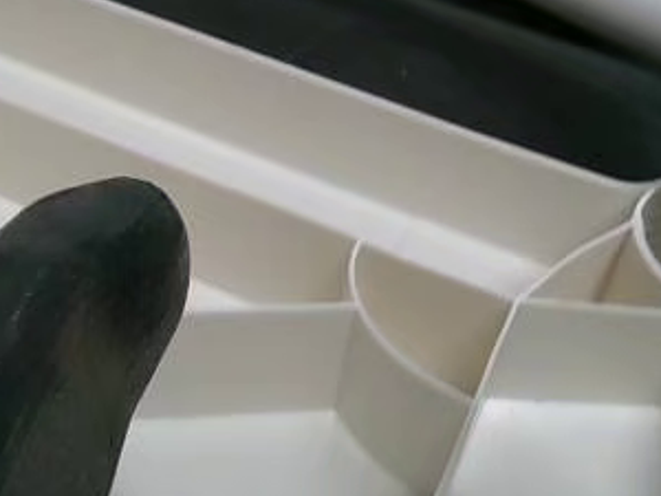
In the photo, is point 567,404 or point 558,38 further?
point 558,38

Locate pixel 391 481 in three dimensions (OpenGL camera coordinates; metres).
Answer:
(0.013, -0.049, -0.193)

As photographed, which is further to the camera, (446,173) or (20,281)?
(446,173)

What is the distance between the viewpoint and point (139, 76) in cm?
25.8

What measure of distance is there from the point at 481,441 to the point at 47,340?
0.442 feet

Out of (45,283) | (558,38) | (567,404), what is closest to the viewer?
(45,283)

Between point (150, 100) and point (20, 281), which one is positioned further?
point (150, 100)

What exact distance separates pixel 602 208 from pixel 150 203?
0.155m

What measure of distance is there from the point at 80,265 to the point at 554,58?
30.7cm

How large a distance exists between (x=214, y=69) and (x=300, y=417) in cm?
10.2

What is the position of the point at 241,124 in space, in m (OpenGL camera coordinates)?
(-0.025, 0.035, -0.253)

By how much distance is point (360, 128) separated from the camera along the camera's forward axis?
0.783 ft

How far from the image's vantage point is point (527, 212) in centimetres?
22.9

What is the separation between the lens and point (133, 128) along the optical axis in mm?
256

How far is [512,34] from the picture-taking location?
363mm

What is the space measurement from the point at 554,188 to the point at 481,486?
0.260 ft

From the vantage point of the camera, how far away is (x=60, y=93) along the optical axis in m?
0.265

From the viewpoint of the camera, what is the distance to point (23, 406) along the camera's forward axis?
65 mm

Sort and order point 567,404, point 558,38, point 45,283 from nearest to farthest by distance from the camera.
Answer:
1. point 45,283
2. point 567,404
3. point 558,38

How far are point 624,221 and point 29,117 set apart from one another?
0.522 feet

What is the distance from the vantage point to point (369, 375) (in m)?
0.197

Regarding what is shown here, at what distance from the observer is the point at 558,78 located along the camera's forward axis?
13.53 inches

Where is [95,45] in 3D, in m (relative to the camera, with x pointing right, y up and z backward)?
(-0.068, 0.059, -0.258)
